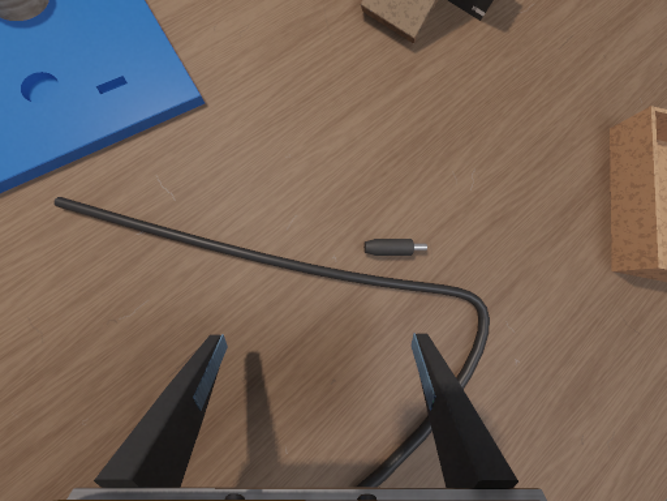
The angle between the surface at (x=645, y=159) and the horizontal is 90°.
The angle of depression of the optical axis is 79°.
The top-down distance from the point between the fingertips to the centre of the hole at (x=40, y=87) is 0.24 m.
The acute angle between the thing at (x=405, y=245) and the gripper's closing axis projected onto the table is 1°.
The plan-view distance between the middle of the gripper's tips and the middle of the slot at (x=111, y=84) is 0.21 m.
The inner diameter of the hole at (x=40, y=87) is 0.02 m.
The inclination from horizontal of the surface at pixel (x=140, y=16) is 0°.
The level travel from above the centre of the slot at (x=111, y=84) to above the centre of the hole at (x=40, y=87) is 0.04 m.
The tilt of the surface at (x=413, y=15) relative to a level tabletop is 37°.
